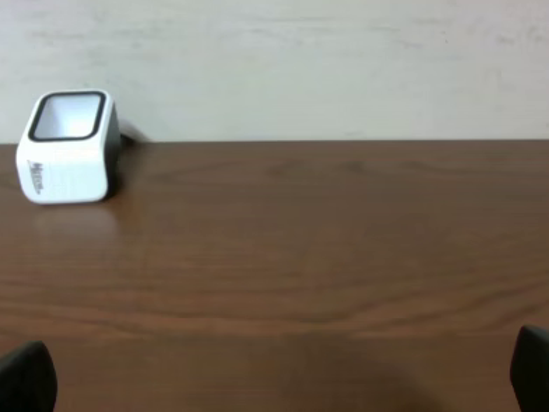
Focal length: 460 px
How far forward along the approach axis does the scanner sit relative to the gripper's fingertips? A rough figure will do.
Approximately 357 millimetres

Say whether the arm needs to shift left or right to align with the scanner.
Left

